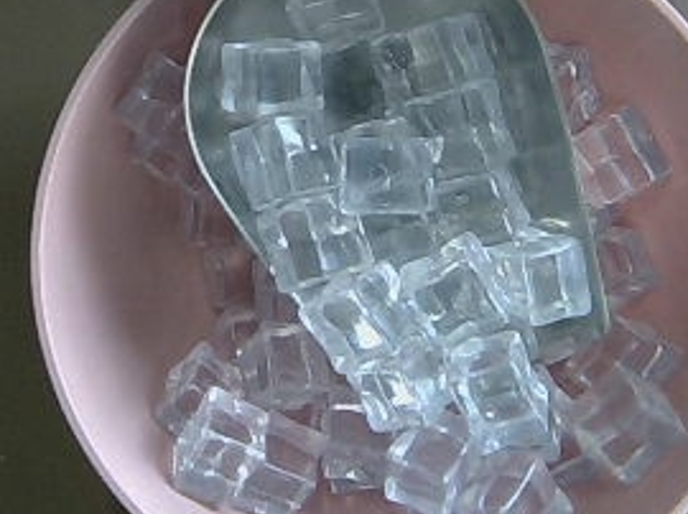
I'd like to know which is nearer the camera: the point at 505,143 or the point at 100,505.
Going with the point at 505,143.
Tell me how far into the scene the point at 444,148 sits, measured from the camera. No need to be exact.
Around 33 cm.
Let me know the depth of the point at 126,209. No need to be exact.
37 cm.
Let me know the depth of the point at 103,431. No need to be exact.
The depth is 33 cm.
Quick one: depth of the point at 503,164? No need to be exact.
About 33 cm.
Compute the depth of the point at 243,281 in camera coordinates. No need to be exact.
Estimated at 38 cm.
